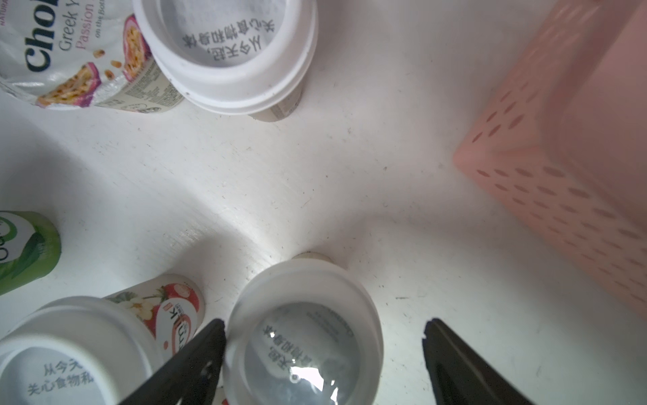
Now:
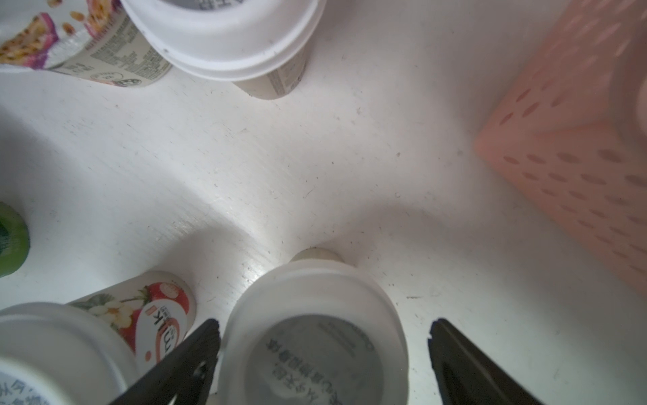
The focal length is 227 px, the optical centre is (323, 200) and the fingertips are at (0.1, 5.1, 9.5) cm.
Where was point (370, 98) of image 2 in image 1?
[359, 119]
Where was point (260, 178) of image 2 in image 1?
[263, 191]
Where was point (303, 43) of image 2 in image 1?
[297, 81]
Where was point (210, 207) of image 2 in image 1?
[218, 216]
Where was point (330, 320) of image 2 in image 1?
[316, 308]
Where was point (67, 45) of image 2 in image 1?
[108, 88]
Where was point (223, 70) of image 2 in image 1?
[232, 107]
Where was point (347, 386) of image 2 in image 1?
[332, 368]
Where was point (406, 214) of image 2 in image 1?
[393, 222]
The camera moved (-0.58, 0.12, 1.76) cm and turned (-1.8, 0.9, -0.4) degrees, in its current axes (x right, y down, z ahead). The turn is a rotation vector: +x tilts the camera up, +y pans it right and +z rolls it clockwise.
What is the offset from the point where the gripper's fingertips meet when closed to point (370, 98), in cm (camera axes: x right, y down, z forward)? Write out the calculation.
Match in image 1: (359, 119)
Lens distortion: small
Without the rotation = (359, 119) rotated by (1.8, -0.9, 0.4) degrees = (356, 111)
Parallax in x = 356 - 370 = -14 px
Pixels from centre = 356 - 323 = 33 px
Depth = (focal length * move right - pixels from centre * move ahead) / parallax = (227 * (-0.58) - 33 * 1.76) / (-14) = (-131.66 - 58.08) / (-14) = -189.74 / (-14) = 13.6 cm
Right of the camera ≈ 2.8 cm
Down from the camera ≈ -5.7 cm
Offset = (right, down, depth) - fingertips = (2.8, -5.7, 13.6) - (0.1, 5.1, 9.5) = (2.7, -10.8, 4.1) cm
Would the fingertips close on that exact spot? no
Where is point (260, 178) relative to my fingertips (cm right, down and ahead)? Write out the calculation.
Match in image 1: (263, 191)
Lens distortion: small
Without the rotation = (263, 191) rotated by (1.8, -0.9, 0.4) degrees = (259, 183)
Parallax in y = 183 - 178 = 5 px, too small to triangulate
Depth by eye ≈ 14.3 cm
Right of the camera = (x - centre x) * depth / focal length = (260 - 323) * 14.3 / 227 = -4.0 cm
Down from the camera = (y - centre y) * depth / focal length = (178 - 200) * 14.3 / 227 = -1.4 cm
Offset = (right, down, depth) - fingertips = (-4.0, -1.4, 14.3) - (0.1, 5.1, 9.5) = (-4.1, -6.5, 4.8) cm
Would the fingertips close on that exact spot? no
